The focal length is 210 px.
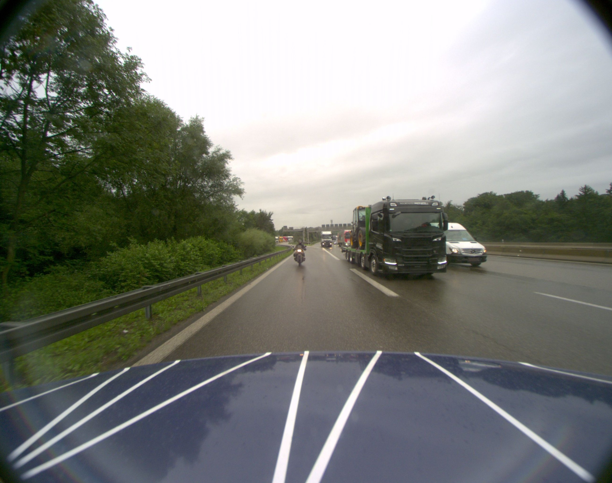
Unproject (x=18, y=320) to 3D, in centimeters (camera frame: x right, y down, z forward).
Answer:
(-783, 207, 583)

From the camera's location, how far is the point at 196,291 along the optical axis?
5.42 m

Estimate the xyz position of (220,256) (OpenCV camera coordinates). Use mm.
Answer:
(-7583, 1087, 18805)

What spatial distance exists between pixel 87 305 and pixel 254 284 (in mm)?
5889

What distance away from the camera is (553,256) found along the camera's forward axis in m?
15.9

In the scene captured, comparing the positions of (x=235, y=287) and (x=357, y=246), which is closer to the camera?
(x=235, y=287)

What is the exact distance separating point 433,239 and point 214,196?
811 inches

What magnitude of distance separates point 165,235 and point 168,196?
369 centimetres

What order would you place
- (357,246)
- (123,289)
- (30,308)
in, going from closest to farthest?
(30,308) < (123,289) < (357,246)

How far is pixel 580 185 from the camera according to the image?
7082 cm

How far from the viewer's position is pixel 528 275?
9344mm

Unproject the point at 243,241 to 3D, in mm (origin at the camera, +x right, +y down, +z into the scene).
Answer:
(-8019, -335, 27130)

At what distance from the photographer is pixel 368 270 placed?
10075mm

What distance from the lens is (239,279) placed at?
30.6 feet

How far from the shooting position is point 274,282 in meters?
8.88

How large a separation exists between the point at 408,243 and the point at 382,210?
1613 millimetres

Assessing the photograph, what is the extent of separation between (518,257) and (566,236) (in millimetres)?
87226

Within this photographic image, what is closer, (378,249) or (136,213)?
(378,249)

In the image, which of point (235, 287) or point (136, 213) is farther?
point (136, 213)

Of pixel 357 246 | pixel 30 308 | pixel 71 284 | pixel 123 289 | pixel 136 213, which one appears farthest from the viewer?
pixel 136 213

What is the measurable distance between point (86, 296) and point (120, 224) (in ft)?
37.6

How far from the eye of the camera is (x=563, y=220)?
74.6 metres

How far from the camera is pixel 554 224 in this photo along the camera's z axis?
75.0 meters
